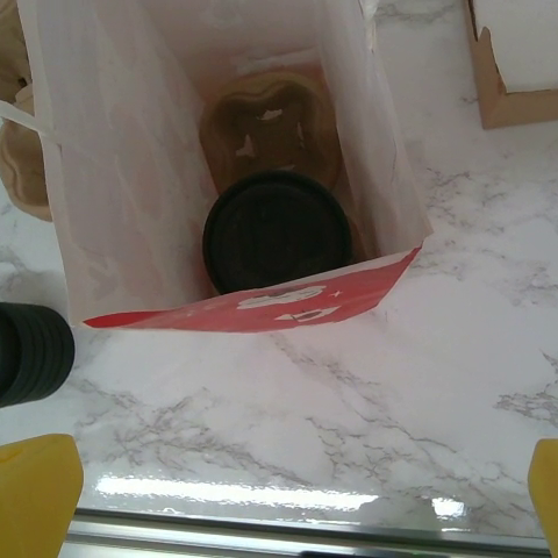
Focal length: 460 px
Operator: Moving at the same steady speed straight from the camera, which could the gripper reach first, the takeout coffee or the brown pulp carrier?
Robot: the takeout coffee
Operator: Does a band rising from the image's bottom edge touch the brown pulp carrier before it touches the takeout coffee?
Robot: no
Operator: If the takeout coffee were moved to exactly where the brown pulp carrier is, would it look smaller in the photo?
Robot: yes
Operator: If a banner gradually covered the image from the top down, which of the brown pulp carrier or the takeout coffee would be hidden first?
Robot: the brown pulp carrier
